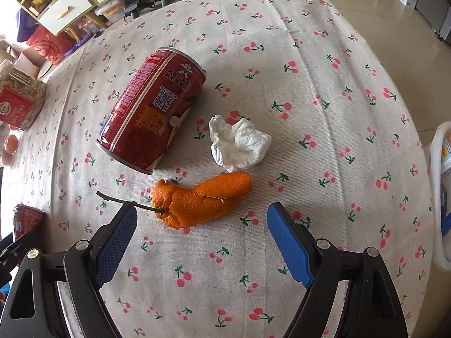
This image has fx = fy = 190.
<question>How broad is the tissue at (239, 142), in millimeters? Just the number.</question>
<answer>40</answer>
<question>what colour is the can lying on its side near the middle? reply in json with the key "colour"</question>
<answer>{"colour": "red"}</answer>
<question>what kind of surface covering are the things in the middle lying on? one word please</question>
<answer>tablecloth</answer>
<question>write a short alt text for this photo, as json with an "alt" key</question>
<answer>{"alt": "a gripper reaching over a table with a drink can, a crumpled white tissue and a wrinkled orange object on it"}</answer>
